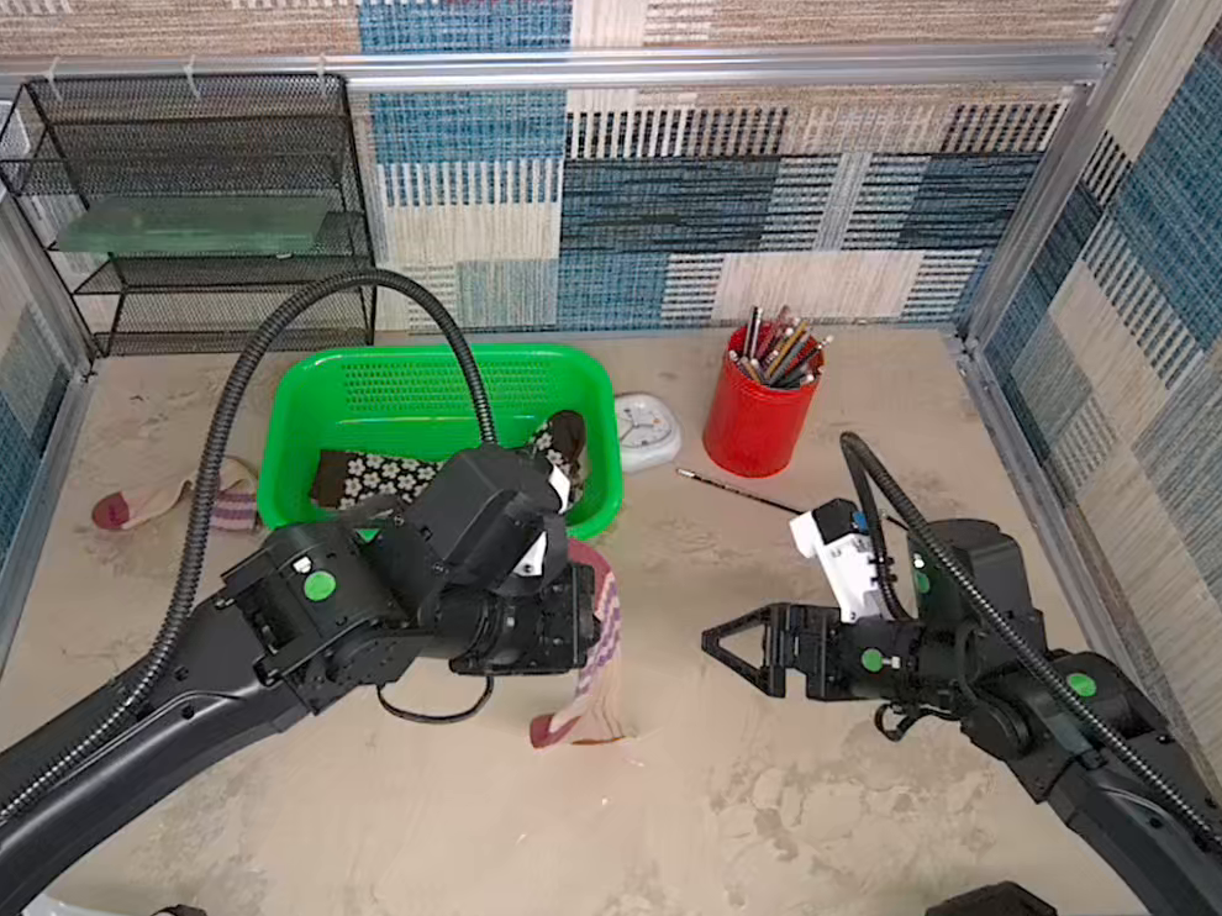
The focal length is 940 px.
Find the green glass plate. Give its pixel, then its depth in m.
(93, 224), 1.028 m
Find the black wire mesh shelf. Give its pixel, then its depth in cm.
(183, 214), 108.1 cm
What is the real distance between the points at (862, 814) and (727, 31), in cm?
76.6
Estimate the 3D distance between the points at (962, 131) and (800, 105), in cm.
19.6
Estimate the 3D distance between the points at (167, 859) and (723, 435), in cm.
72.8
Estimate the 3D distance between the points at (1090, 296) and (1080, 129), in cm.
18.2
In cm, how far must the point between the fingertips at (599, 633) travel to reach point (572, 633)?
10.8
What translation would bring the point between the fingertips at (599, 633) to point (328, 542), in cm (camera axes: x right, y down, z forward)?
-15.7, -8.9, -19.7
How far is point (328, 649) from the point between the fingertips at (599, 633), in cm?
27.8
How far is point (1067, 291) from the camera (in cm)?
108.5
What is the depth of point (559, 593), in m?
0.574
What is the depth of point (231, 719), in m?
0.422
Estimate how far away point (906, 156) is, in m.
1.078
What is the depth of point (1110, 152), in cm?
100.1
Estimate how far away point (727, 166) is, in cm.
108.4
